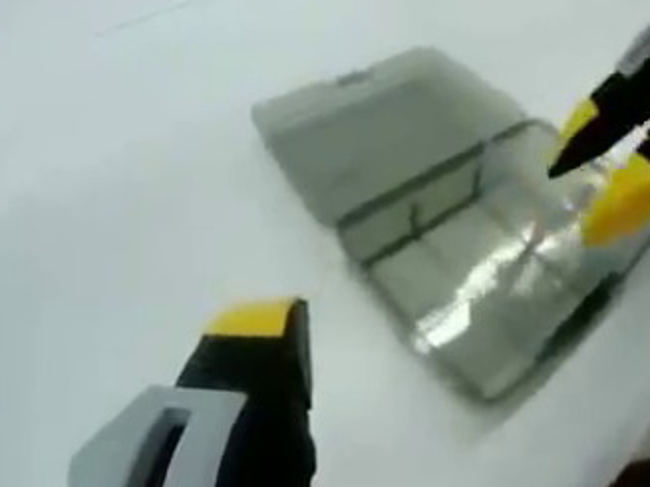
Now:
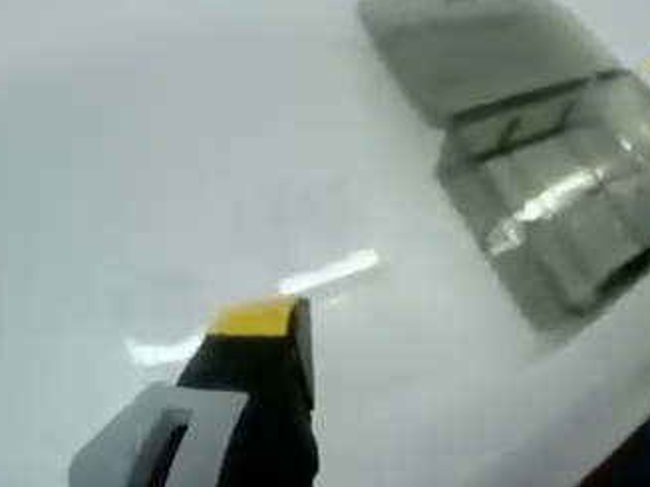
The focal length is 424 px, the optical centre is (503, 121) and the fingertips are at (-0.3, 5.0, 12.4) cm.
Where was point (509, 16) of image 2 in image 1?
[408, 86]
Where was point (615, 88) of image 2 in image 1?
[525, 139]
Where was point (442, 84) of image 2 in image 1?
[341, 180]
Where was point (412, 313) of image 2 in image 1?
[347, 420]
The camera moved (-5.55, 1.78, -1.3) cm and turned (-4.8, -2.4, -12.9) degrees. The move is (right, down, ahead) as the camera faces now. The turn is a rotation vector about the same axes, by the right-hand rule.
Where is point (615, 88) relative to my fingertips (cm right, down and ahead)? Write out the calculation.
Same point in image 1: (525, 139)
Lens distortion: small
With the camera's turn undone = (525, 139) rotated by (4.8, 2.4, 12.9) degrees = (542, 110)
Parallax in x = 542 - 615 = -73 px
Pixels from centre = 542 - 503 = 39 px
Depth = (focal length · move right - pixels from centre · move ahead) / parallax = (424 · (-5.55) - 39 · (-1.3)) / (-73) = (-2353.2 - (-50.7)) / (-73) = -2302.5 / (-73) = 31.5 cm
Right of the camera ≈ 8.5 cm
Down from the camera ≈ -2.6 cm
Offset = (right, down, depth) - fingertips = (8.5, -2.6, 31.5) - (-0.3, 5.0, 12.4) = (8.8, -7.6, 19.1) cm
Between the fingers? no
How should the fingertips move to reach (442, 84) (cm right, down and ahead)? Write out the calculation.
Same point in image 1: (341, 180)
Lens distortion: too large to triangulate
Depth by eye ≈ 25.2 cm
Right of the camera = (x - centre x) · depth / focal length = (442 - 503) · 25.2 / 424 = -3.6 cm
Down from the camera = (y - centre y) · depth / focal length = (84 - 121) · 25.2 / 424 = -2.2 cm
Offset = (right, down, depth) - fingertips = (-3.6, -2.2, 25.2) - (-0.3, 5.0, 12.4) = (-3.3, -7.2, 12.8) cm
Between the fingers? no
